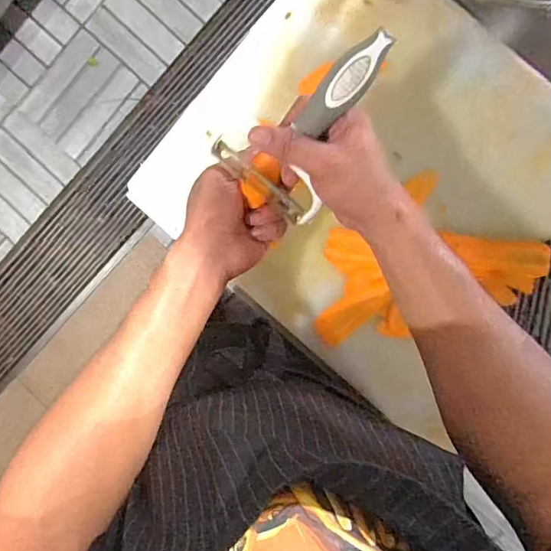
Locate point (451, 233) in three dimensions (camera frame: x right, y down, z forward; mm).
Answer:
(204, -50, 604)

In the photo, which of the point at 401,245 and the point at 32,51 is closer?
the point at 401,245

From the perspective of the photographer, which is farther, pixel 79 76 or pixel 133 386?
pixel 79 76

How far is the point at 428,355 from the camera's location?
41.9 centimetres

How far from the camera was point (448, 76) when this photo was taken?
1.874 ft

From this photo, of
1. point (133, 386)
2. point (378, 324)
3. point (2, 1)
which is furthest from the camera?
point (2, 1)

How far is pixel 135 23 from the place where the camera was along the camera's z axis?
1282mm

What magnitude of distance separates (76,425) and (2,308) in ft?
4.243

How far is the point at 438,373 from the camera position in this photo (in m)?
0.411

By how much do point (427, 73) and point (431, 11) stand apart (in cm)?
6.7

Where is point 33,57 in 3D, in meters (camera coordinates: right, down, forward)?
(-0.713, -0.643, 1.337)

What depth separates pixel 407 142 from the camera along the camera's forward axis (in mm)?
585

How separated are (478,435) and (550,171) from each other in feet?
1.171

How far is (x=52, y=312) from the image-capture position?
4.668 feet

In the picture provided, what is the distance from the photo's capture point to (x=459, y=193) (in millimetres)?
598

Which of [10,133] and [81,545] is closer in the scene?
[81,545]

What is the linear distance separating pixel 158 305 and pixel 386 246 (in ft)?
0.637

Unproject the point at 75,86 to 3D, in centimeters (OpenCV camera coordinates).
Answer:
(-59.9, -56.5, 137.4)

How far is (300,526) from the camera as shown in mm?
268

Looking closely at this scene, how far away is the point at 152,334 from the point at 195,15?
1279 mm

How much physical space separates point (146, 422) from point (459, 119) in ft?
1.560

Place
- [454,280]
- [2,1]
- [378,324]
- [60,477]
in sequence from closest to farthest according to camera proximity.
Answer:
1. [60,477]
2. [454,280]
3. [378,324]
4. [2,1]

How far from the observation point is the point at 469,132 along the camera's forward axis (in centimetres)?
58.7
